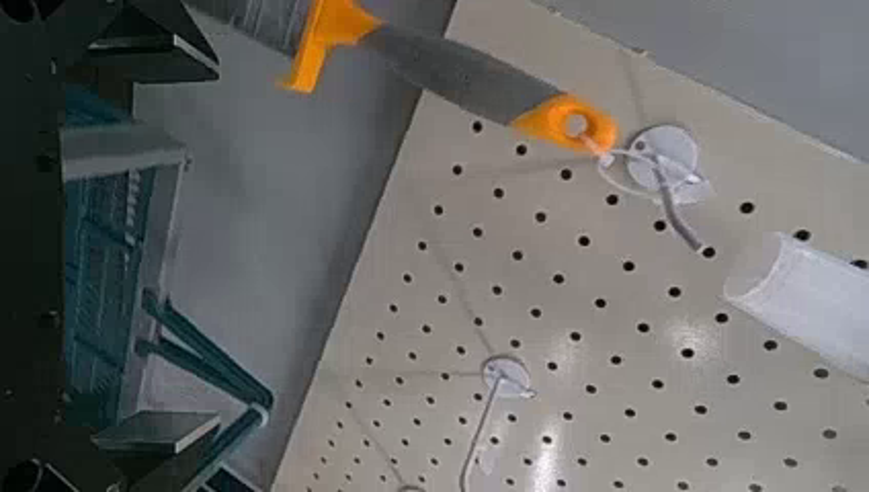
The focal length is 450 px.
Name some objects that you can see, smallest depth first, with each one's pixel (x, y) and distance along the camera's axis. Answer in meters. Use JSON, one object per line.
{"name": "white plastic tube", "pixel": [814, 298], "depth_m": 0.141}
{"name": "orange and gray brush", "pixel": [478, 83], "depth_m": 0.182}
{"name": "white pegboard", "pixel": [484, 240], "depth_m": 0.282}
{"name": "teal wire basket", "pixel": [105, 216], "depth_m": 0.308}
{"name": "metal pegboard hook", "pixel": [505, 376], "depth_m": 0.311}

